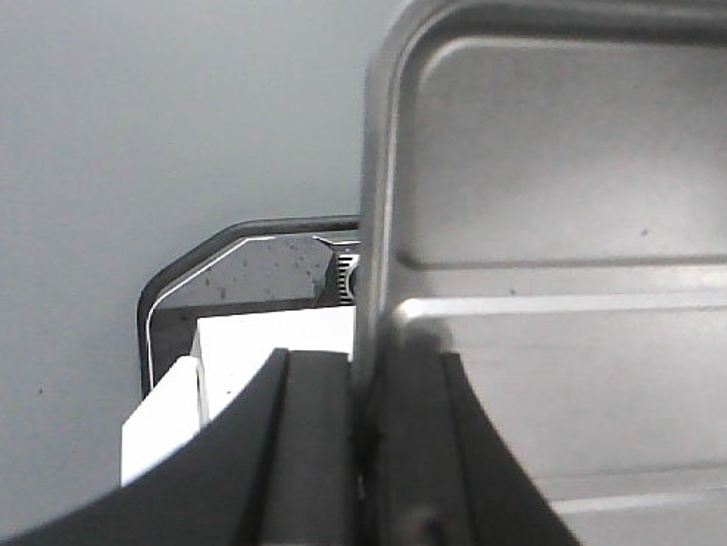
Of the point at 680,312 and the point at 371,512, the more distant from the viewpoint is the point at 680,312.
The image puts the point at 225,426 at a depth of 99 mm.
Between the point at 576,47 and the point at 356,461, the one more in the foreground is the point at 356,461.
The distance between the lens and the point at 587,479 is 168 mm.
